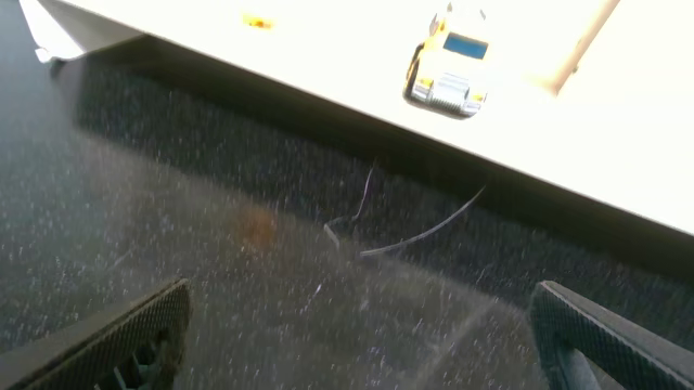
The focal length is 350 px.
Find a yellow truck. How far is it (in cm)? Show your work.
Location: (447, 85)
Edges: (416, 48), (487, 66)
Apparent span = √((487 - 416)² + (66 - 48)²) = 73 px
Physical span ≈ 5.7 cm
Distance from the camera = focal length · physical span / apparent span = 350 · 5.7 / 73 = 27.3 cm
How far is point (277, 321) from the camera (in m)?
0.231
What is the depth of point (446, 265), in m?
0.299
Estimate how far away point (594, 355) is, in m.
0.072
